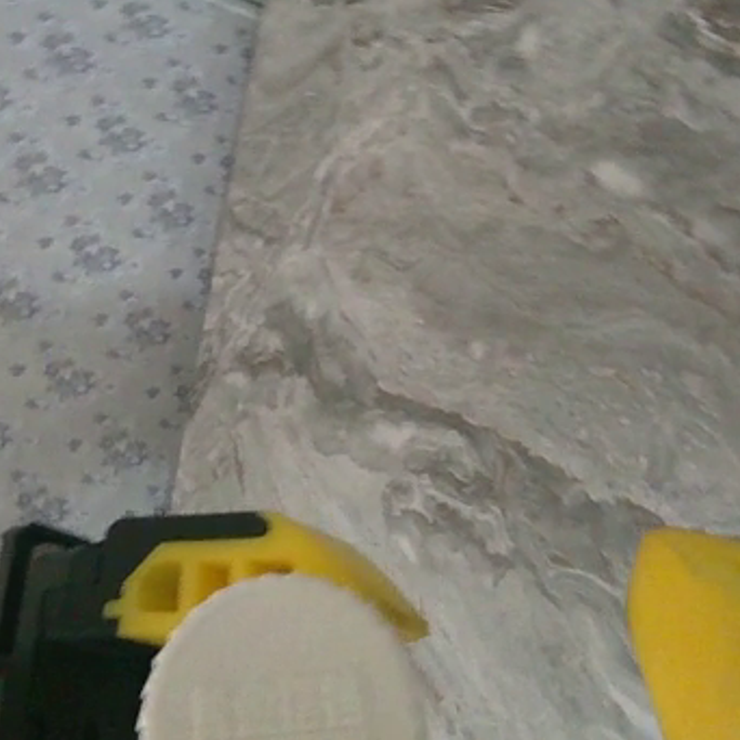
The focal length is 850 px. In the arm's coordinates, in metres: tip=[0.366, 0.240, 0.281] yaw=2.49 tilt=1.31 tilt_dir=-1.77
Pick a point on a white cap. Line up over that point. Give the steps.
White cap: at (286, 678)
Spot straight below the gripper: right of the image
Offset right in the image ≈ -0.033 m
Offset up in the image ≈ -0.005 m
Image right, in the arm's axes = (cos(yaw), sin(yaw)) = (cos(2.49), sin(2.49)) = (-0.795, 0.606)
Image up, in the arm's axes = (-sin(yaw), cos(yaw)) = (-0.606, -0.795)
Move = offset right × image right + offset up × image up = -0.033 × (-0.795, 0.606) + (-0.005) × (-0.606, -0.795) = (0.029, -0.016) m
Goal = tip + move = (0.366, 0.240) + (0.029, -0.016) = (0.395, 0.224) m
Length of the move = √(0.029² + (-0.016)²) = 0.033 m
Lined up to begin with (within 0.02 m)? 0.033 ≥ 0.02, so no
